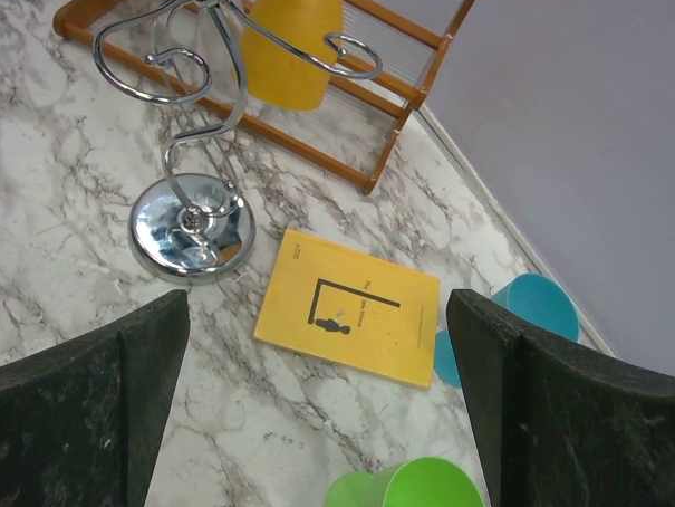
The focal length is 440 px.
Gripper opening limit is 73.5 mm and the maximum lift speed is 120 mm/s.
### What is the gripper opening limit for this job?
73.5 mm

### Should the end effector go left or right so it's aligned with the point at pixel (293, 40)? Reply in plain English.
From what I can see, left.

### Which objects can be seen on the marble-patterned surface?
Yellow book, chrome stand, wooden rack, colored cups

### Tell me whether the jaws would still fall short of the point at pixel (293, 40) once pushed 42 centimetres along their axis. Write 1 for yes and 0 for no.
0

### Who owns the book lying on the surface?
Can't tell from the photo

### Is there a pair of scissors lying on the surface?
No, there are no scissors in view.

